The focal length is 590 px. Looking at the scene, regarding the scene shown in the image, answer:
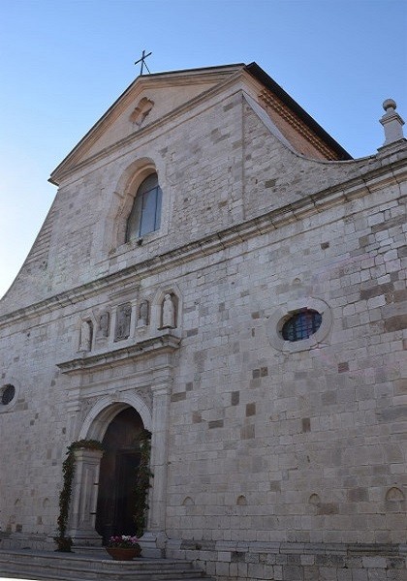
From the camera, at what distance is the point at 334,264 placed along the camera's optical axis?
9.86m

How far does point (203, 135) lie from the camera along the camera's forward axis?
13.8 meters

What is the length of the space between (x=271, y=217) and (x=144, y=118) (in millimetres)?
6643

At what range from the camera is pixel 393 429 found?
8.22m

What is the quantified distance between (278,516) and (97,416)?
511 centimetres

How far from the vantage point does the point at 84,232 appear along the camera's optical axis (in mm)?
15742

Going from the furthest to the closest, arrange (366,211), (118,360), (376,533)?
(118,360), (366,211), (376,533)

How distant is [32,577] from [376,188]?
28.0ft

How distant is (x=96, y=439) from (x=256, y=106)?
8172 mm

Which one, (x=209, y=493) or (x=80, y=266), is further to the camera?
(x=80, y=266)

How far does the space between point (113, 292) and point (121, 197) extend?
314 cm

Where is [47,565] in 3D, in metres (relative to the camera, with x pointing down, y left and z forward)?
(4.71, 2.66, 10.05)

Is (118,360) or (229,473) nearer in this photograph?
(229,473)

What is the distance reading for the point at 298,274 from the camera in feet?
33.8

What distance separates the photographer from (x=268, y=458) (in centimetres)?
942

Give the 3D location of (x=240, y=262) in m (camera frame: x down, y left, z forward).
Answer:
(-0.53, -0.72, 11.34)

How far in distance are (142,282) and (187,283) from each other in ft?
4.64

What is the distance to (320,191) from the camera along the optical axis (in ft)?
33.8

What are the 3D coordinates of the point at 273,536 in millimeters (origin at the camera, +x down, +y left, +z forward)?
(3768, -1073, 8992)

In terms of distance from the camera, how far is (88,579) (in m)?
8.82

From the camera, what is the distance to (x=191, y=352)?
11367 millimetres

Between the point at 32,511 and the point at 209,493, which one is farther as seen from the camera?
the point at 32,511

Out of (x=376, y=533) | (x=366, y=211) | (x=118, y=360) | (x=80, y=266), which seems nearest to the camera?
(x=376, y=533)
